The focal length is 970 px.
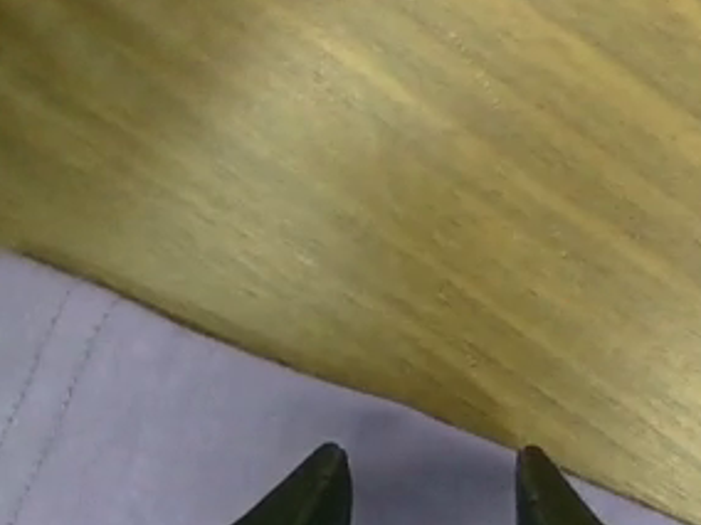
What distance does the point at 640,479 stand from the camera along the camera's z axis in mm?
153

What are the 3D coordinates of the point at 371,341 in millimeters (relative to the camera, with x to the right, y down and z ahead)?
(4, 13, 156)

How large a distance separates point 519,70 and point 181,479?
86 millimetres

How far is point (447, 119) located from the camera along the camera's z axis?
153 mm

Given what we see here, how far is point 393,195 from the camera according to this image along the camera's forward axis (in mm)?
155

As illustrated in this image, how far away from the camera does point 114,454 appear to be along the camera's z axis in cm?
16.1

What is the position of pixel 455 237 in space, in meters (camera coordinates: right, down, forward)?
(0.017, -0.004, 0.154)

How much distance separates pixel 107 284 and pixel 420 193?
0.171 ft

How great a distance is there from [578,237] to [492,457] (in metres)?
0.038

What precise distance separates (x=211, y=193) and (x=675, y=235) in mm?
74

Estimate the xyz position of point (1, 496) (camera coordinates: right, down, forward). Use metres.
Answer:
(-0.057, 0.039, 0.164)

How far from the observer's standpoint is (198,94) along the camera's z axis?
0.514 feet

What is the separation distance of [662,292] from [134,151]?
87 mm

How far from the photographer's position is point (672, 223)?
0.151 metres

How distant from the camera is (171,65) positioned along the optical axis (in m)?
0.157

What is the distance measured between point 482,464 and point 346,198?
0.048 metres

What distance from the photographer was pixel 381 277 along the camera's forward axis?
0.510 ft

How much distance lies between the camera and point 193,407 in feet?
0.524
